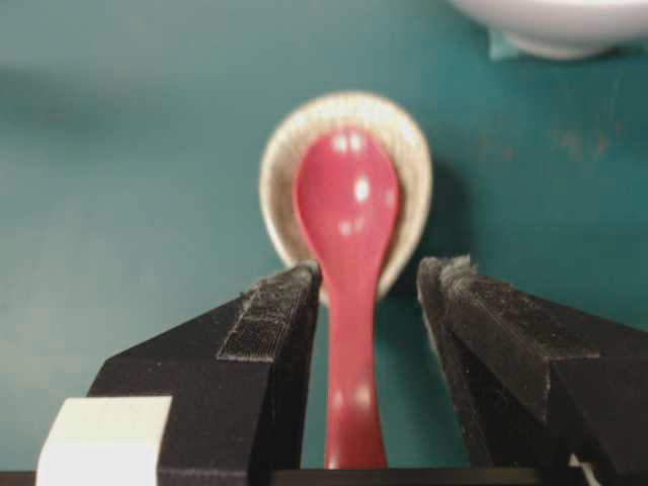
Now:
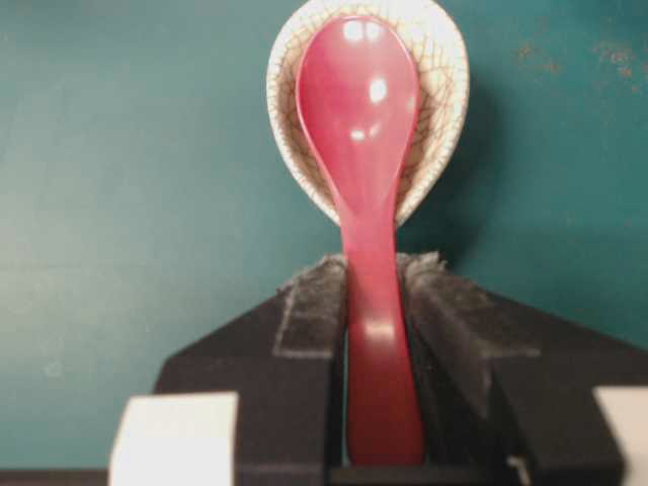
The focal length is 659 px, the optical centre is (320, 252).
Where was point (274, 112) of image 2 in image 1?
[267, 209]
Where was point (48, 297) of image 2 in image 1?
[78, 380]
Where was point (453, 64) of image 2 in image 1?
[418, 159]
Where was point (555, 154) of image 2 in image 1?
[516, 230]
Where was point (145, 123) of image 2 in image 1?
[159, 223]
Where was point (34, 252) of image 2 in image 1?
[66, 341]
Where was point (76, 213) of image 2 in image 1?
[101, 305]
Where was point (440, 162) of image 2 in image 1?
[411, 241]
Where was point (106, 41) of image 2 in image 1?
[125, 154]
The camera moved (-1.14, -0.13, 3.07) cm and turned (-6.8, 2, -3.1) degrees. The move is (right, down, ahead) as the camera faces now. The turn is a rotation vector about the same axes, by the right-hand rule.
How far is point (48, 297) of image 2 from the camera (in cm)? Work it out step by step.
In image 1: (78, 380)
Lens distortion: small
Corrected for the turn = (78, 380) rotated by (6.8, -2, 3.1) degrees = (51, 288)
Parallax in y = 288 − 297 = -9 px, too small to triangulate
Depth by eye ≈ 21.8 cm
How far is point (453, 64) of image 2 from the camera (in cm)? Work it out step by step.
In image 1: (418, 159)
Lens distortion: small
Corrected for the turn = (418, 159) rotated by (6.8, -2, 3.1) degrees = (404, 83)
Parallax in x = 404 − 453 = -49 px
Pixels from centre = 404 − 320 = 84 px
Depth = (focal length × move right − pixels from centre × move ahead) / parallax = (659 × (-1.14) − 84 × 3.07) / (-49) = (-751.26 − 257.88) / (-49) = -1009.14 / (-49) = 20.6 cm
